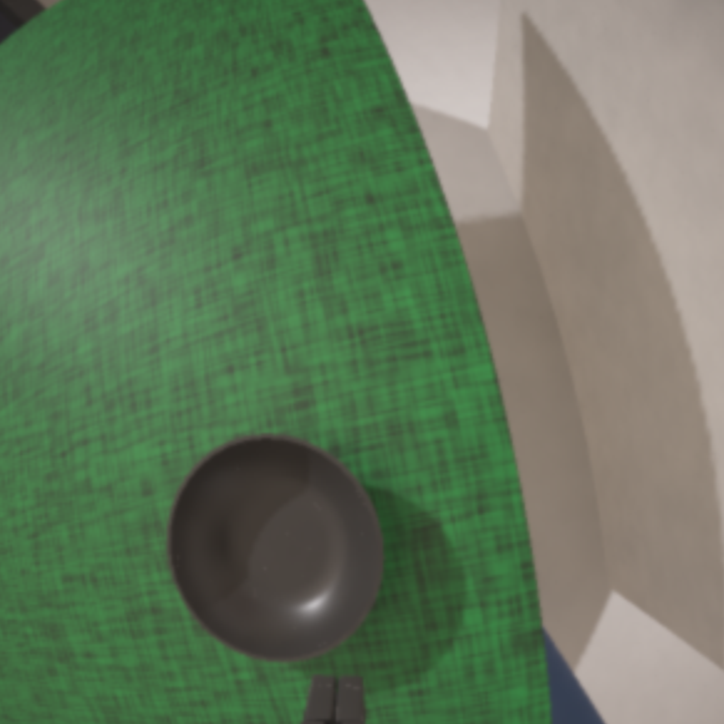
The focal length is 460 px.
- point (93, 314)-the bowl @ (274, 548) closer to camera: The bowl @ (274, 548)
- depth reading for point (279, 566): 28.1 cm
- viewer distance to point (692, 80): 38.7 cm
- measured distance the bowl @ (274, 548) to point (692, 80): 65.8 cm
